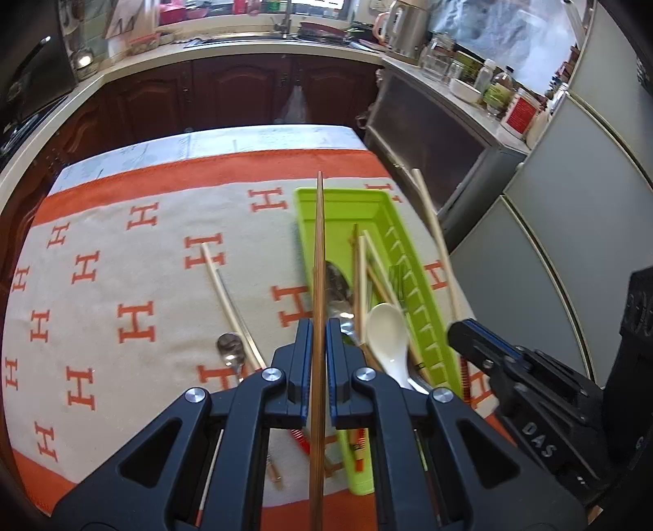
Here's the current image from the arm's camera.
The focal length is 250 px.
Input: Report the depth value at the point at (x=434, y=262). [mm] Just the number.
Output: 304
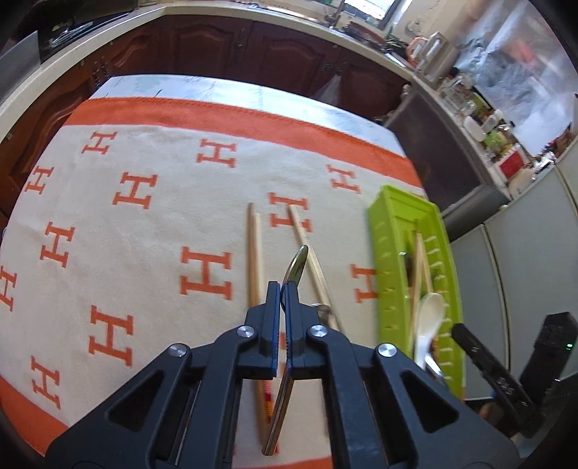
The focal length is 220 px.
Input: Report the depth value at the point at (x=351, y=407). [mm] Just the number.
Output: 42
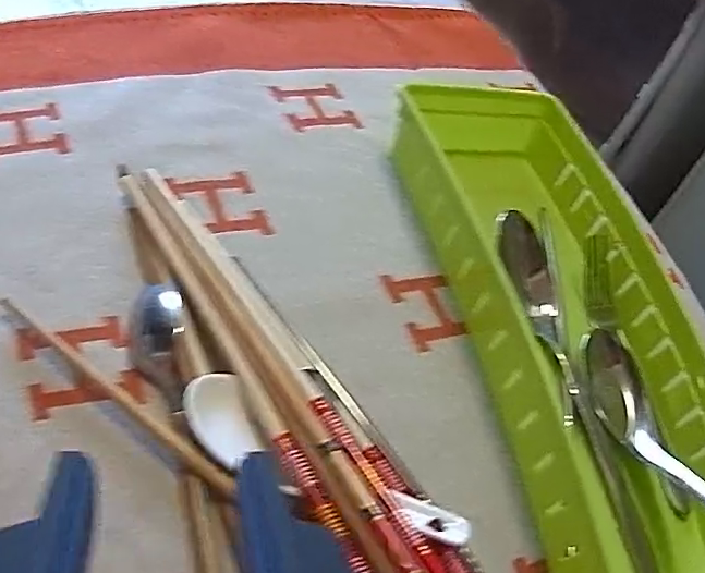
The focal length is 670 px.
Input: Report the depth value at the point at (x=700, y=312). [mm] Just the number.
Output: 409
